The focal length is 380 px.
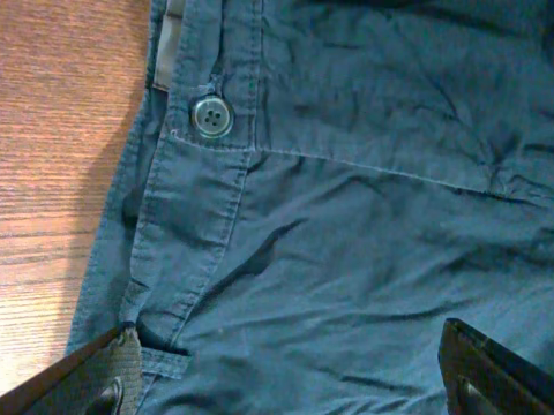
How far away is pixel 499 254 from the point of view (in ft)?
0.759

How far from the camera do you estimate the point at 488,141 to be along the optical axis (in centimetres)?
21.7

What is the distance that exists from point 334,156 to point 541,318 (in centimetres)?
19.3

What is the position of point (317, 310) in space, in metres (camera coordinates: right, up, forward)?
(0.023, -0.056, 0.204)

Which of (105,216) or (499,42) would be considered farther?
(499,42)

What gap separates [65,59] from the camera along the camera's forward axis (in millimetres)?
159

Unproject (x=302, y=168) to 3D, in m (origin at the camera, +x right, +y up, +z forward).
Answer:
(0.013, 0.020, 0.191)

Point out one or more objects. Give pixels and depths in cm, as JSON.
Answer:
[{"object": "button", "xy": [211, 113], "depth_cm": 17.4}]

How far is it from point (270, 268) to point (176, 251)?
4.8 cm

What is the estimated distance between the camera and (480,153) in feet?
0.707

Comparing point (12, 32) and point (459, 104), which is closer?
point (12, 32)

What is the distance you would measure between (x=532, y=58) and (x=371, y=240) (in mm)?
149

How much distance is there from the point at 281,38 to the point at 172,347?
0.160 m

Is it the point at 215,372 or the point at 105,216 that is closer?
the point at 105,216

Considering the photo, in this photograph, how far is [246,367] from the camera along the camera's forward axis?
203 mm

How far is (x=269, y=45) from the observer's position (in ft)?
0.589

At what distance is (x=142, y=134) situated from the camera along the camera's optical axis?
171 mm

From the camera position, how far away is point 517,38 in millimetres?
212
